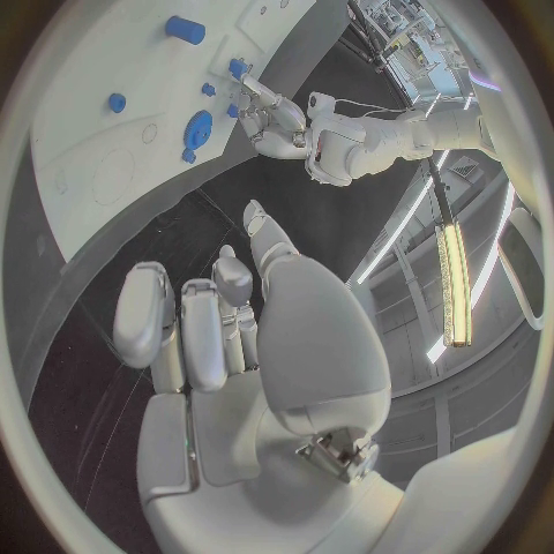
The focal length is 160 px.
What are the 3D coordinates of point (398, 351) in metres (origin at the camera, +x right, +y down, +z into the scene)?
(2.127, 1.001, 1.980)

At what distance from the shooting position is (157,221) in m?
0.579

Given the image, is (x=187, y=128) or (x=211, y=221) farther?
(x=211, y=221)

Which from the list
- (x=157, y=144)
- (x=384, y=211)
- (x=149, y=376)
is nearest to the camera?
(x=157, y=144)

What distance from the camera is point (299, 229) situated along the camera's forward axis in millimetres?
1169

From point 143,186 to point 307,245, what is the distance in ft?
3.804

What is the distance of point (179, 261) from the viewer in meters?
0.686

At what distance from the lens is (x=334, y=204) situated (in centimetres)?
107.7

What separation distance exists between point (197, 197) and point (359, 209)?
45.43 inches

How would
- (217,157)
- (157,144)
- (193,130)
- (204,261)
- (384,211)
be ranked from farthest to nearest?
(384,211), (204,261), (217,157), (193,130), (157,144)

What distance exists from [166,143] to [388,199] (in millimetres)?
1495

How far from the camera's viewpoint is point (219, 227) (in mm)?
852

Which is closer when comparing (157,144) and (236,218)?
(157,144)

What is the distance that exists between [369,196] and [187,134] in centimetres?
130.2

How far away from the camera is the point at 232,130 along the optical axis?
0.334 meters

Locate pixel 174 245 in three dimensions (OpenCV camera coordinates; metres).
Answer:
(-0.464, -0.121, 0.659)

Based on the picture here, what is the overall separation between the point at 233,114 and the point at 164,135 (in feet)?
0.531

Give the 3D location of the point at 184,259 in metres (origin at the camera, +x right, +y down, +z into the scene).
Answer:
(-0.436, -0.071, 0.704)

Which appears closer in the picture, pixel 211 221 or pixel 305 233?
pixel 211 221

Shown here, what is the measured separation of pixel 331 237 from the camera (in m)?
1.198

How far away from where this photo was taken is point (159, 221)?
587 millimetres

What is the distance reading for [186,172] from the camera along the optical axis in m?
0.279

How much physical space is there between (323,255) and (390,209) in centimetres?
71.0
